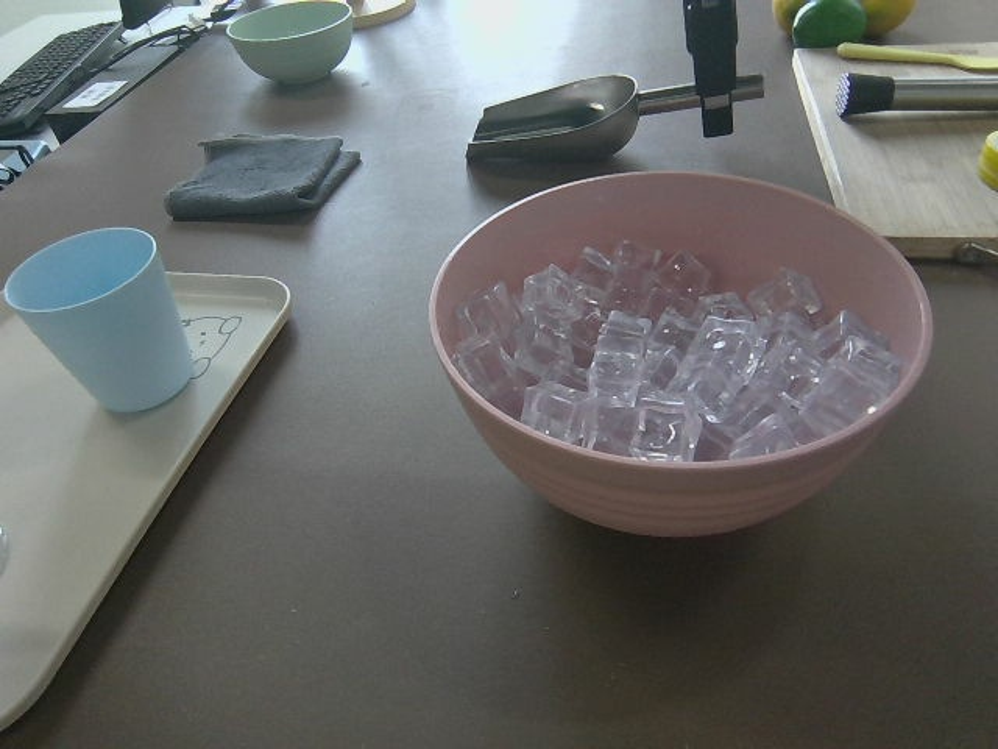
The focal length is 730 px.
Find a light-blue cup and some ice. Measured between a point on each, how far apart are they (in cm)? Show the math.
Light-blue cup: pixel (102, 315), depth ≈ 36.4 cm
Ice: pixel (672, 367), depth ≈ 30.9 cm
Gap in the image plane ≈ 27.5 cm
Depth gap = 36.4 - 30.9 = 5.5 cm
Total distance = sqrt(gap in the image plane^2 + depth gap^2) = sqrt(27.5^2 + 5.5^2) = 28.0 cm
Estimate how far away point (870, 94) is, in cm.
55.1
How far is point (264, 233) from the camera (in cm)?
56.0
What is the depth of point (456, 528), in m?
0.342
